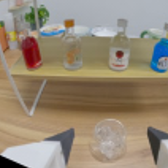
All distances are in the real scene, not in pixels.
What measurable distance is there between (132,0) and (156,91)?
174.8 centimetres

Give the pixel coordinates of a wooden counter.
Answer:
[2, 116]

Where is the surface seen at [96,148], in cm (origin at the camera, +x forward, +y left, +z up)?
(26.7, -2.0, -13.5)

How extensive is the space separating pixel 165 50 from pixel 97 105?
256mm

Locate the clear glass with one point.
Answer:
(108, 140)

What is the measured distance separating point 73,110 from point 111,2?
1817mm

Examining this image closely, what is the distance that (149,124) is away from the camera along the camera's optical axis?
0.34 metres

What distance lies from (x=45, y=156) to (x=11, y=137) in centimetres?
33.0

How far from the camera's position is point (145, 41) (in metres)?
0.37

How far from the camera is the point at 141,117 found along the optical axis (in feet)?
1.17

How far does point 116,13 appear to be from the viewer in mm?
1787

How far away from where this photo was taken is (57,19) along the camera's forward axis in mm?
1962

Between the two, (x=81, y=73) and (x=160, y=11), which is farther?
(x=160, y=11)

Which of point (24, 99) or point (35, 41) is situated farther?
point (24, 99)

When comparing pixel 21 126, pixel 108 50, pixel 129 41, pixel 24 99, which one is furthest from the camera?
pixel 24 99

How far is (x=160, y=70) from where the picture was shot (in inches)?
9.76

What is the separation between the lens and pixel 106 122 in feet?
0.94

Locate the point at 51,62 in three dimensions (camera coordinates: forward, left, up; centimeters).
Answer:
(30.8, 7.5, 4.7)

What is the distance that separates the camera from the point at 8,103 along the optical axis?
0.43 m
